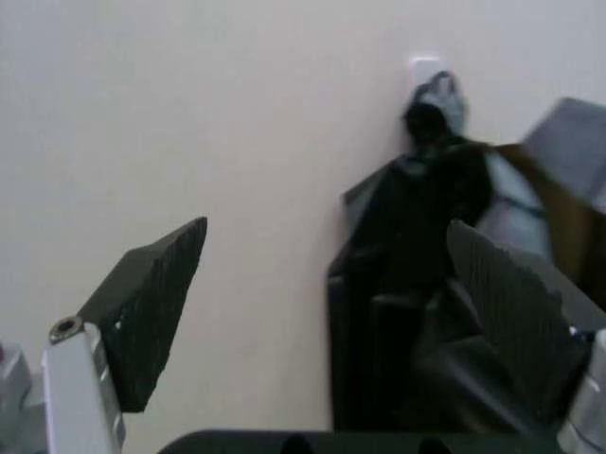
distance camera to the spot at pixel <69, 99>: 0.291 metres
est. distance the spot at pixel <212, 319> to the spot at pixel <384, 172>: 0.240 metres
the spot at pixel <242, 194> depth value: 0.353 metres
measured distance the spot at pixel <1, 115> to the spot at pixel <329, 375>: 0.392 metres
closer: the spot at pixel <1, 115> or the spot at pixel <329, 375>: the spot at pixel <1, 115>
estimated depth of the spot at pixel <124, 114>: 0.307 metres
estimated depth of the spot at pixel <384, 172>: 0.363 metres
